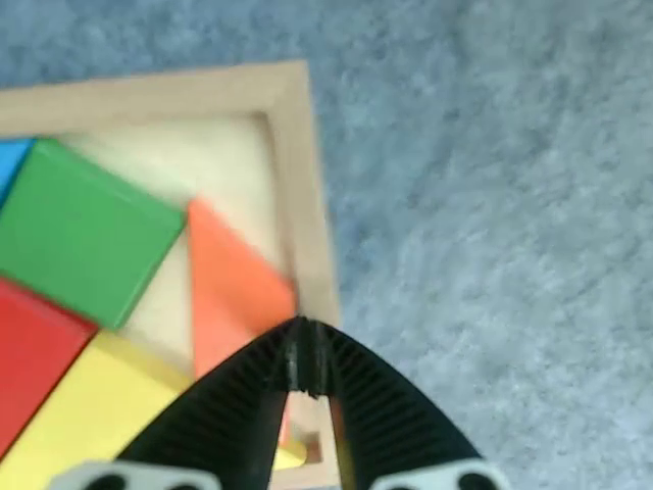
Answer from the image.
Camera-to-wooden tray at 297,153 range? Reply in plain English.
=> As far as I can tell, the wooden tray at 297,153 is 4.2 inches from the camera.
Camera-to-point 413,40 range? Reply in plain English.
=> Seen from the camera, point 413,40 lies at a depth of 4.1 inches.
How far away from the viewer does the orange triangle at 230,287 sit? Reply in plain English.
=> The image puts the orange triangle at 230,287 at a depth of 4.5 inches.
